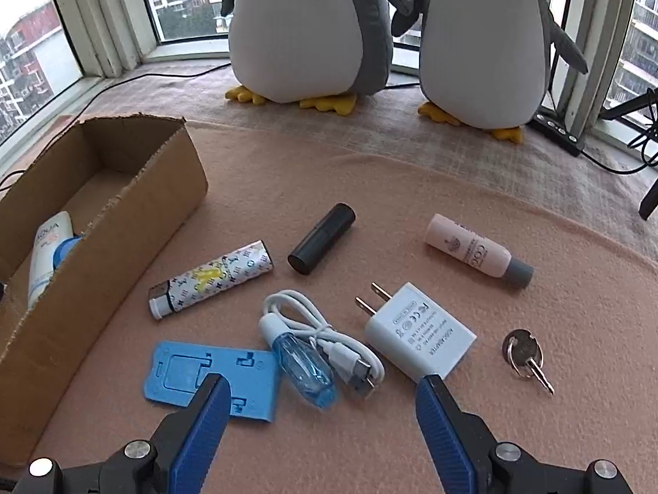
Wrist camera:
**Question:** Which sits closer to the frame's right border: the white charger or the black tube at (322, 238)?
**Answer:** The white charger.

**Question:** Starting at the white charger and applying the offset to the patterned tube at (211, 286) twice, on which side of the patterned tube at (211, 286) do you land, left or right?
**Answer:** Left.

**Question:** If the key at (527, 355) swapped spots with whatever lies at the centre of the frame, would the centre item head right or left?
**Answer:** Right.

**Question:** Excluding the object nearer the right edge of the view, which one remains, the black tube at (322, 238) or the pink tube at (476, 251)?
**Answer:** The black tube.

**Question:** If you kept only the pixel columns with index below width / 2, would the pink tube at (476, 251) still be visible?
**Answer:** No.

